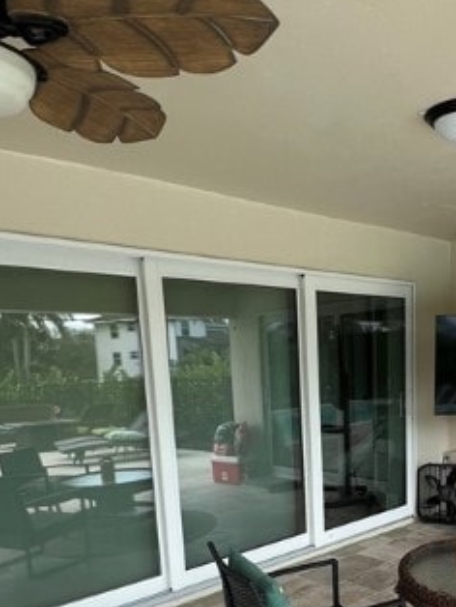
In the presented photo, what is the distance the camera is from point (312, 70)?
7.72 ft

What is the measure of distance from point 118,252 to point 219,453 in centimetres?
137

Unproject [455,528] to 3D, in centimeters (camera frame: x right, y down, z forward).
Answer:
(197, 195, 463)

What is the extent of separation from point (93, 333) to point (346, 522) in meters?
2.48

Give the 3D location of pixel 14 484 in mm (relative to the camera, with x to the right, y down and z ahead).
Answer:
(-1120, 999, 3266)

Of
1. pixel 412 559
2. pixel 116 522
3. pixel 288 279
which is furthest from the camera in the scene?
pixel 288 279

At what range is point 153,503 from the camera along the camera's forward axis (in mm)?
3613

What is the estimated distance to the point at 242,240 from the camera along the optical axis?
4.13 meters

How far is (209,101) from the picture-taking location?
264 cm

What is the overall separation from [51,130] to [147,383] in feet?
4.41

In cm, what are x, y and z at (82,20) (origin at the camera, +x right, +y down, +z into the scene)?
(-25, -49, 138)

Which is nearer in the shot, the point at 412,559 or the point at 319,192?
the point at 412,559

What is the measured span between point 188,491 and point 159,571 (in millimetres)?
531

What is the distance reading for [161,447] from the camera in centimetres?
362

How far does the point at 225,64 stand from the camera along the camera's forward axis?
4.87ft

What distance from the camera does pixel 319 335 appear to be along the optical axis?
450 centimetres

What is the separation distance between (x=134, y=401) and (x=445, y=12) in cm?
250

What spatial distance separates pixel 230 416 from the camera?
398 cm

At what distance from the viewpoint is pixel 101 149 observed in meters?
3.31

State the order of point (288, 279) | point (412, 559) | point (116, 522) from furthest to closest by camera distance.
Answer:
point (288, 279), point (116, 522), point (412, 559)

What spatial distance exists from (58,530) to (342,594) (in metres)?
1.74

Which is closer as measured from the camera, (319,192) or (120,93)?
(120,93)
